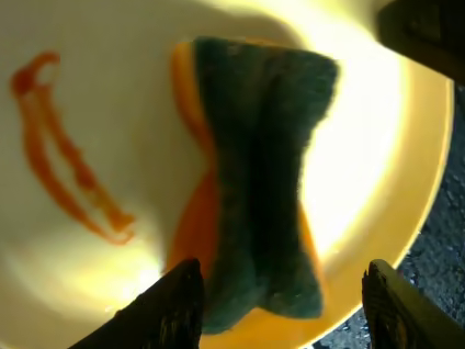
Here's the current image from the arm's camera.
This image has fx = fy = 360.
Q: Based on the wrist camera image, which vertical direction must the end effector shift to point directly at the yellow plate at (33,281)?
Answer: Down
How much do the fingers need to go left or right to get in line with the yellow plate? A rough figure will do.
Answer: 8 centimetres left
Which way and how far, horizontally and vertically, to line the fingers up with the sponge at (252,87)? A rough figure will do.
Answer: 1 centimetre left; 4 centimetres up
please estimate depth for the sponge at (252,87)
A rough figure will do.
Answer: 10 centimetres
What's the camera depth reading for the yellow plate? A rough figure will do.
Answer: 12 centimetres
